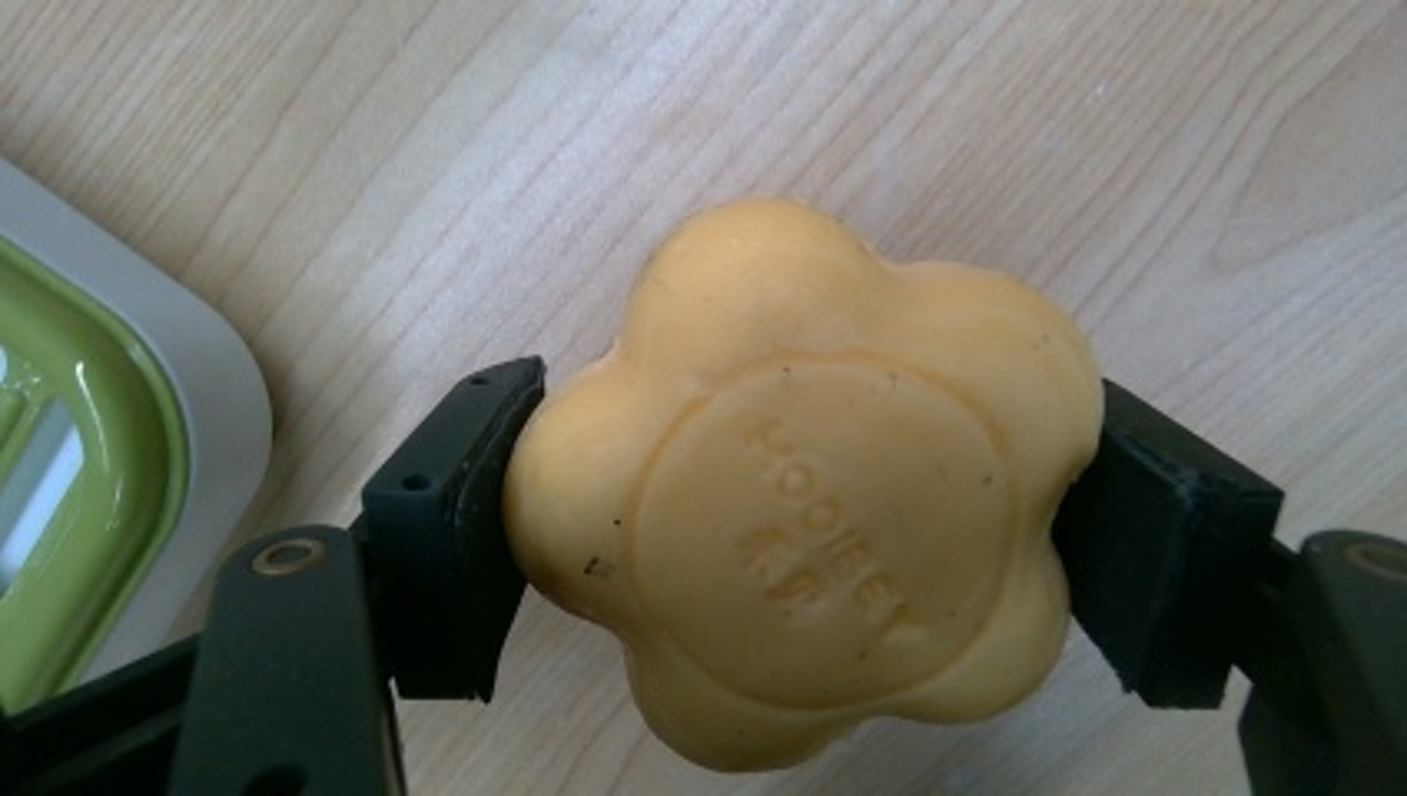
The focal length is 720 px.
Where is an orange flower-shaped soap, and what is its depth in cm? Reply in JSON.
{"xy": [794, 472], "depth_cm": 6.6}
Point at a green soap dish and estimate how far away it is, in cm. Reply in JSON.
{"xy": [134, 399], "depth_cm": 9.0}
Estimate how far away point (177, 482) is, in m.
0.094
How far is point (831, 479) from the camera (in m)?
0.066
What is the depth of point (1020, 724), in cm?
12.7
